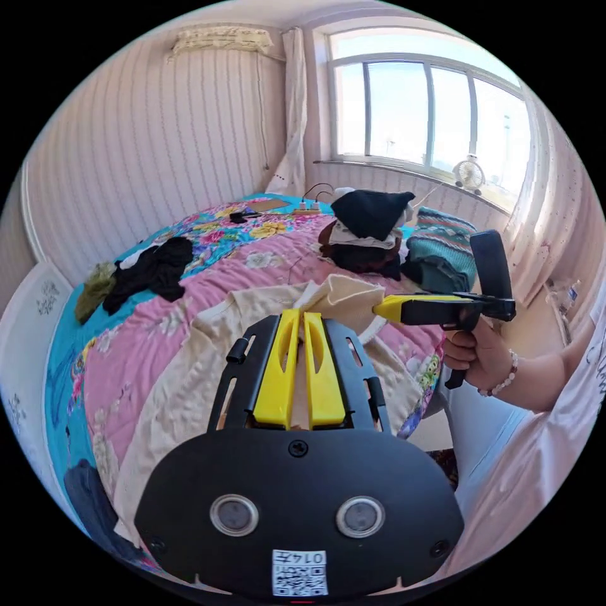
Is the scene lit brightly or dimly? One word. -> Brightly
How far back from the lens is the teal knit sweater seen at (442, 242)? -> 0.564 metres
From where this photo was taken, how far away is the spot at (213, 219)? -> 1.306 metres
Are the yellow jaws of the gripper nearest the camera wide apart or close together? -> They are close together.
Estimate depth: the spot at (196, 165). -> 1.241 metres
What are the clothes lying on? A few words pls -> a bed with floral bedding
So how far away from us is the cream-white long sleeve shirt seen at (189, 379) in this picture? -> 0.356 metres
